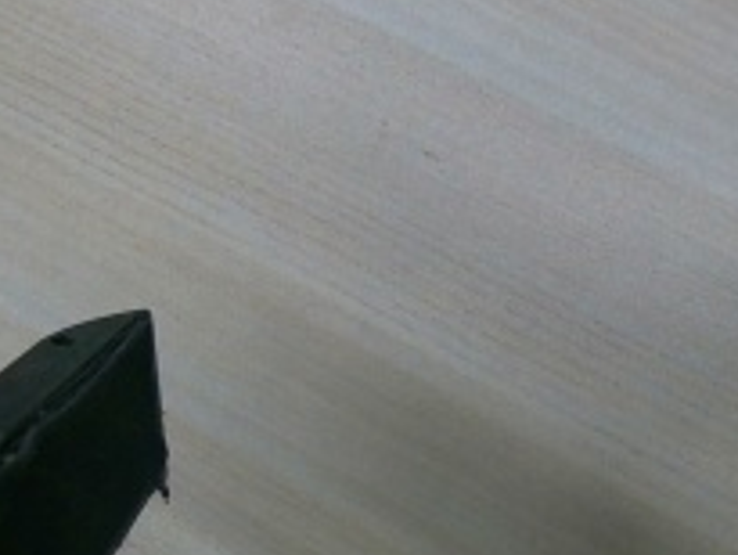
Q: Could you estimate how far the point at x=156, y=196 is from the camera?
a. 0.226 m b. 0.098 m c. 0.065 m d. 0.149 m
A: d. 0.149 m
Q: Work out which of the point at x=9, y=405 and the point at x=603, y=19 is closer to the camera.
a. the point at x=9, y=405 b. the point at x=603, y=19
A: a. the point at x=9, y=405
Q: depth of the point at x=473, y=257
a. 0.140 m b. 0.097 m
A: a. 0.140 m
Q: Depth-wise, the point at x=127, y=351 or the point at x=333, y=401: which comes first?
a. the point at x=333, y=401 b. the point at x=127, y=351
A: b. the point at x=127, y=351
